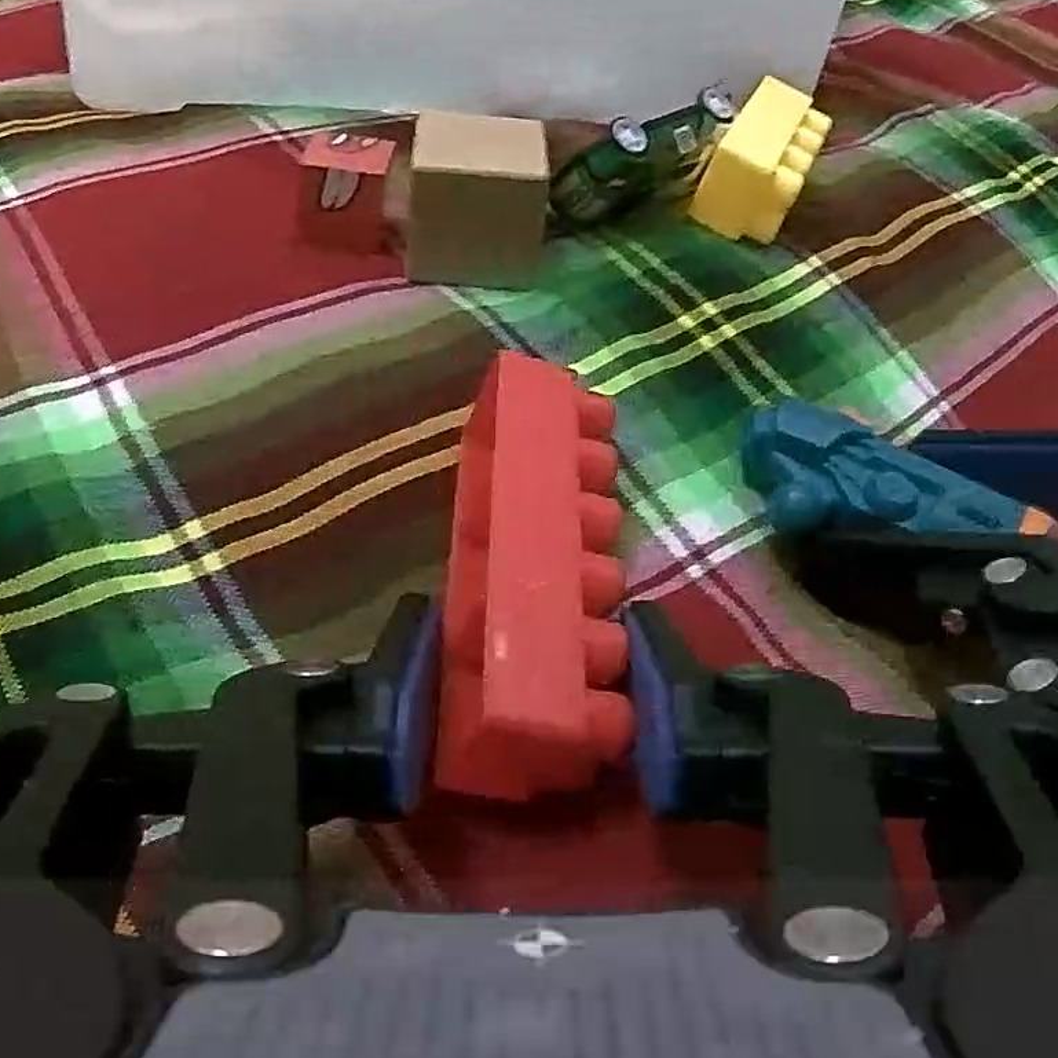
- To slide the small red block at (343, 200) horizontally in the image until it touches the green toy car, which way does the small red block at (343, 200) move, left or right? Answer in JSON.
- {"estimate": "right"}
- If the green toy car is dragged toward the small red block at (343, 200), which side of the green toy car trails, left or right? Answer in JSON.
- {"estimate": "right"}
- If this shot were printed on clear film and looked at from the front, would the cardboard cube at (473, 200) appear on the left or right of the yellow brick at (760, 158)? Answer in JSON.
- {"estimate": "left"}
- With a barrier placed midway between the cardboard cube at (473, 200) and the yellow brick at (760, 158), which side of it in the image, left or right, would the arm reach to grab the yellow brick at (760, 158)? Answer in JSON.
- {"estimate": "right"}
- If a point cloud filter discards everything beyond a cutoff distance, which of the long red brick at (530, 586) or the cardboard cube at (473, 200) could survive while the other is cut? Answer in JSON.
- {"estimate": "the long red brick"}
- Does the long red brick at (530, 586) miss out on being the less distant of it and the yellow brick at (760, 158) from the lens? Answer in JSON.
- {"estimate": "no"}
